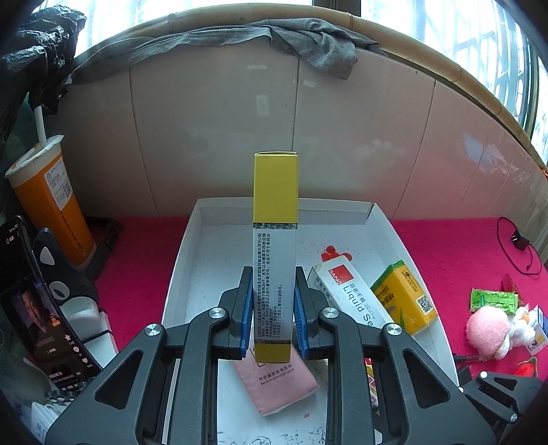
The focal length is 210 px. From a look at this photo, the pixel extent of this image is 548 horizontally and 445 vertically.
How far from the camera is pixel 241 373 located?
127 millimetres

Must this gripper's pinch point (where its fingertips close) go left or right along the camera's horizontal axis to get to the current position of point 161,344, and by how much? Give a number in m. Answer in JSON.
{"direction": "left", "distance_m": 0.040}

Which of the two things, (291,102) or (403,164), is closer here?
(291,102)

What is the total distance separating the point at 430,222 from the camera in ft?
1.083

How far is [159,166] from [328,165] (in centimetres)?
22.3

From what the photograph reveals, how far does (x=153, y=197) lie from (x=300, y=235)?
216 millimetres

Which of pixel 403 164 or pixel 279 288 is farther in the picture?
pixel 403 164

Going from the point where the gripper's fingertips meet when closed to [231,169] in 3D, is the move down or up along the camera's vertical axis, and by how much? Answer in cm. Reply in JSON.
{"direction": "up", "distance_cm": 10.3}

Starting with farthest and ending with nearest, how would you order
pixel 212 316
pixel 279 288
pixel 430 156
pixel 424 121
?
pixel 430 156, pixel 424 121, pixel 279 288, pixel 212 316

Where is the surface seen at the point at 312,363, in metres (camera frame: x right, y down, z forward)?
(0.035, 0.117, 0.147)

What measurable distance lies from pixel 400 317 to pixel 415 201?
235 mm

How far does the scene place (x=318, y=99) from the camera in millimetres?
205

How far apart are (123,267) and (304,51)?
324 millimetres

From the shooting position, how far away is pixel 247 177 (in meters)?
0.267

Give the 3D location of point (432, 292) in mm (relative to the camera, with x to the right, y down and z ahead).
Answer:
(220, 94, 215)

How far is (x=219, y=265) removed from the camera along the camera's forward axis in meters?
0.234

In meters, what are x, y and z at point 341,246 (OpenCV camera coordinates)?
(0.094, 0.030, 0.268)

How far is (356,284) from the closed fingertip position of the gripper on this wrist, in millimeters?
106

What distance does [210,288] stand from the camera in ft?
0.692

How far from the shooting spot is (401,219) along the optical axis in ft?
1.085

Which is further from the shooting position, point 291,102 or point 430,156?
point 430,156

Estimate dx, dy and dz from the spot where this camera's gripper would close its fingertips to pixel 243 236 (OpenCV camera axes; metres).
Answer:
(-0.035, -0.019, 0.141)

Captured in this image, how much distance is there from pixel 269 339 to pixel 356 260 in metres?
0.187

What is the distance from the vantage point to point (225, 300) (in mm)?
90

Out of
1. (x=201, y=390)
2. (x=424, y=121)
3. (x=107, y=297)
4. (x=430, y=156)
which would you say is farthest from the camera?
(x=430, y=156)

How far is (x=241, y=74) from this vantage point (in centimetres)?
18.3

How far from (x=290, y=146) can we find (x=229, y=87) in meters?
0.102
